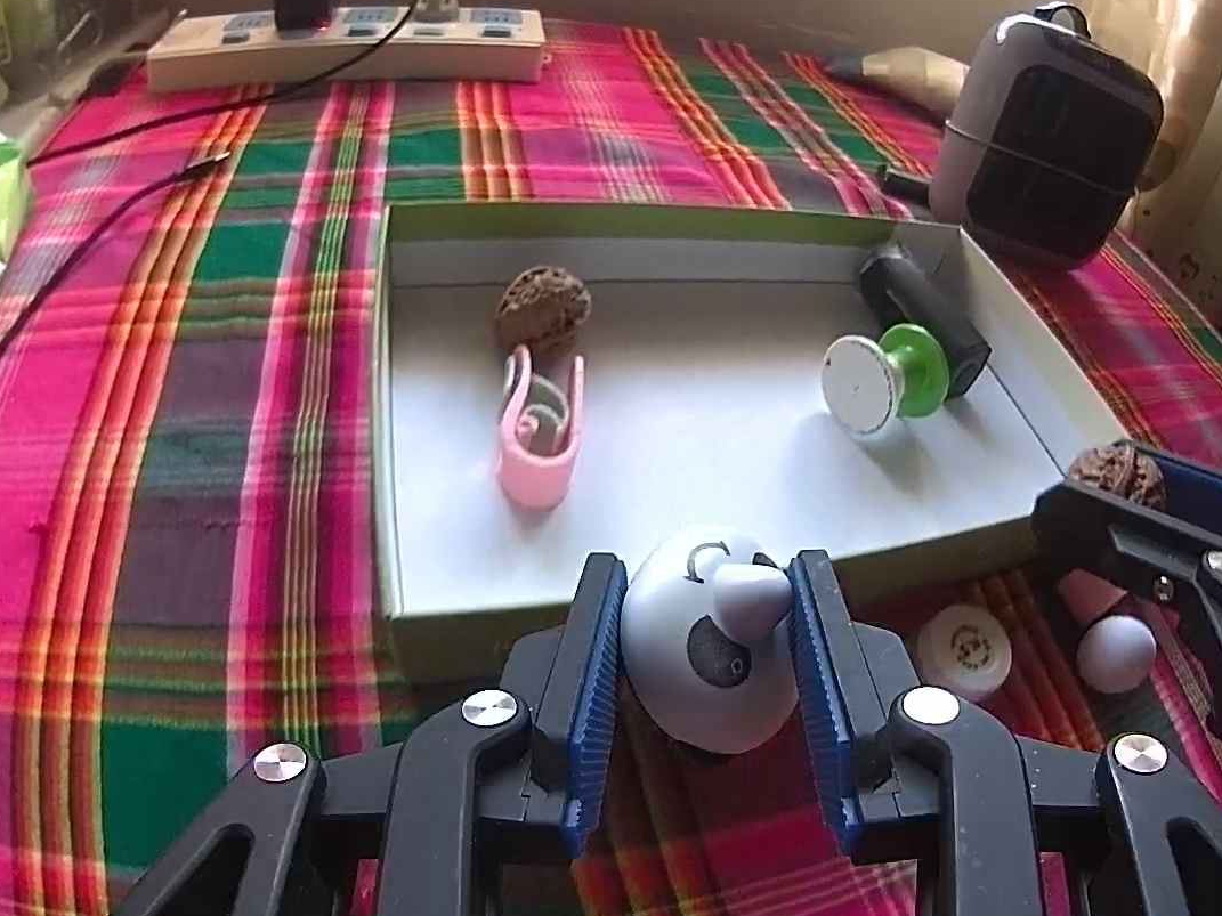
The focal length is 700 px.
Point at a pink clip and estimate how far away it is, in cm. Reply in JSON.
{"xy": [542, 423], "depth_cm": 19.2}
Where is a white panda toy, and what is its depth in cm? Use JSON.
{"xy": [706, 650], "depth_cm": 10.7}
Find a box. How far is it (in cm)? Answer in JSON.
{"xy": [713, 310], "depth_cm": 26.4}
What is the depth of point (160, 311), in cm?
19.4
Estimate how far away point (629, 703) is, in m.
0.156
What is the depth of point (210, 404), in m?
0.179
